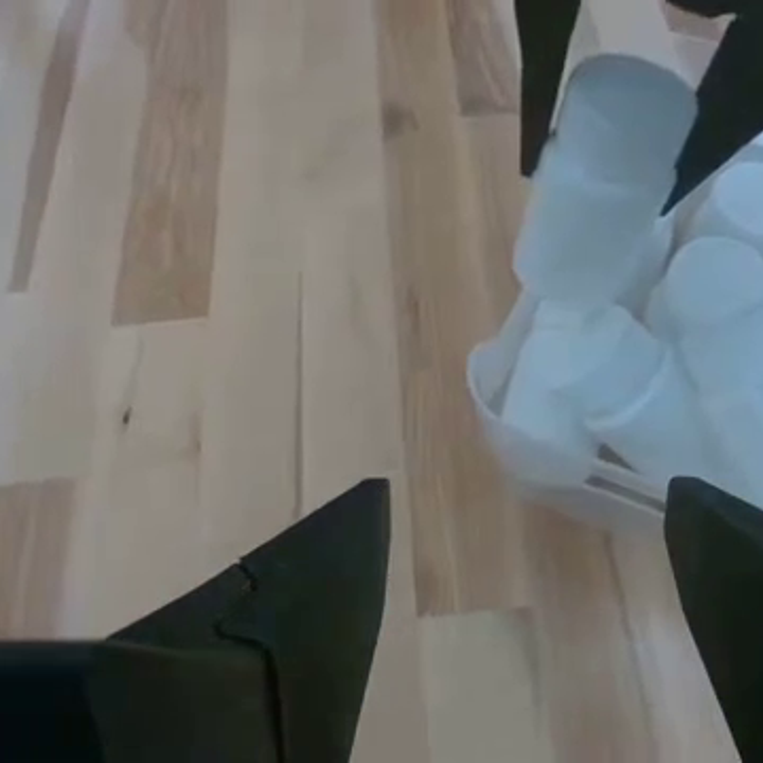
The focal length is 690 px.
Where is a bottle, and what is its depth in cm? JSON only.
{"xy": [628, 107], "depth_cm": 18.5}
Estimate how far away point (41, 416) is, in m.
0.300
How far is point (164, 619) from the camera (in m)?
0.062
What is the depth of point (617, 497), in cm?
27.2
